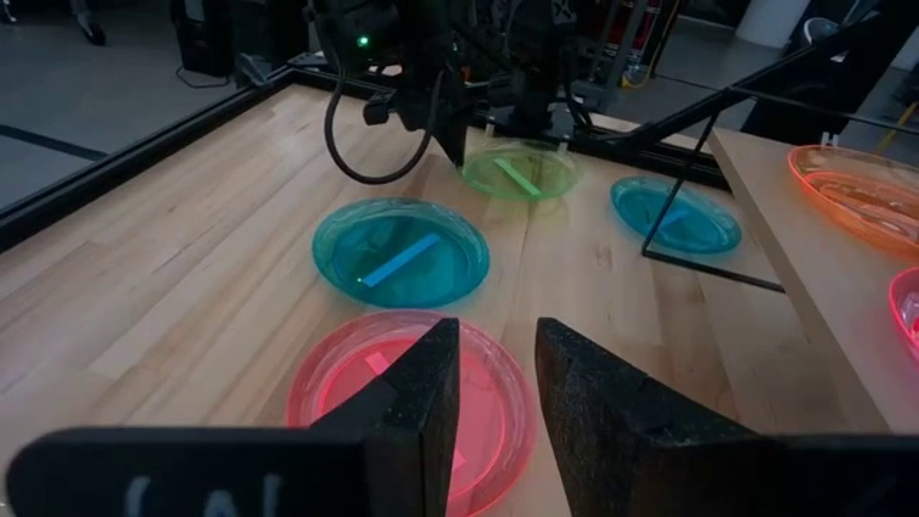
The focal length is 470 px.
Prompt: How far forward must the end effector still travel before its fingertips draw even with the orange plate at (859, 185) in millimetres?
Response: 239 millimeters

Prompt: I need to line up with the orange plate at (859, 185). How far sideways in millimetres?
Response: 278 millimeters right

